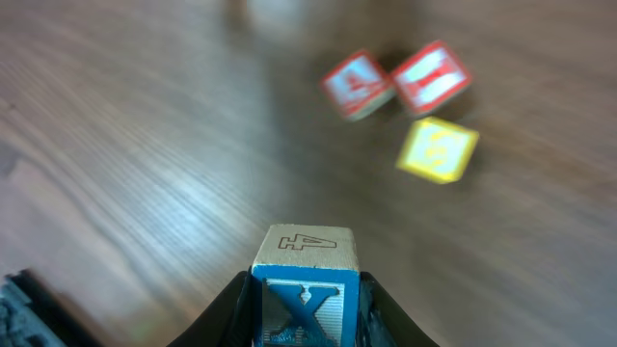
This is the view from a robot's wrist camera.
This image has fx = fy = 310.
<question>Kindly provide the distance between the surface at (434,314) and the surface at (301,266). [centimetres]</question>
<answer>Roughly 16.7 centimetres.</answer>
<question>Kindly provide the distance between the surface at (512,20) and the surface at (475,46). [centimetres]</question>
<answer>Roughly 2.3 centimetres.</answer>
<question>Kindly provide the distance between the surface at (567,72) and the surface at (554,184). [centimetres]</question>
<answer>Roughly 6.4 centimetres.</answer>
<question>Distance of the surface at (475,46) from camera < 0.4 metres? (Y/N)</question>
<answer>Y.</answer>
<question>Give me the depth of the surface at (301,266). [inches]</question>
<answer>Roughly 3.4 inches.</answer>
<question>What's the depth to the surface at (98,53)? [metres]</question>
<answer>Roughly 0.298 metres.</answer>
